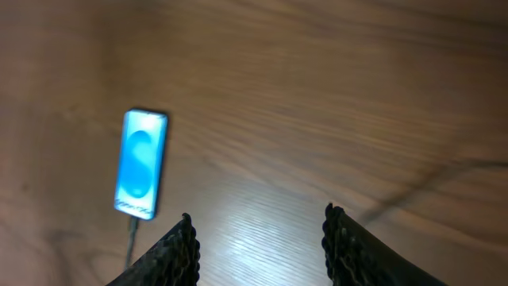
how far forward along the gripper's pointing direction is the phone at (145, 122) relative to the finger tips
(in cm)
28 centimeters
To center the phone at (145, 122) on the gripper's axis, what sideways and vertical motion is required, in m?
0.16 meters to the left and 0.06 meters down
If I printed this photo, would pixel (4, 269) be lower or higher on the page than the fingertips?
lower
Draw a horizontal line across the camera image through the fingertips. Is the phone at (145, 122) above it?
yes
